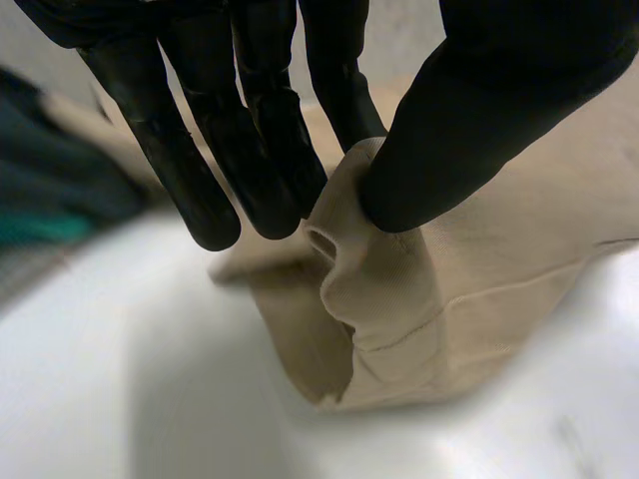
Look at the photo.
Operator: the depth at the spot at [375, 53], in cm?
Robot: 77.0 cm or so.
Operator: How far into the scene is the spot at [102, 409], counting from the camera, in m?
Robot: Approximately 0.180 m.
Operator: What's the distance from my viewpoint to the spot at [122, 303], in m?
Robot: I'd say 0.243 m.
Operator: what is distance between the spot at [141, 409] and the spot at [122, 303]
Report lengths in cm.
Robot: Just about 8.4 cm.
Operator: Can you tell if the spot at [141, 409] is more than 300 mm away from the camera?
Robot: No.
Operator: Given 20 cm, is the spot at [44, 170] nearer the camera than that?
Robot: No.
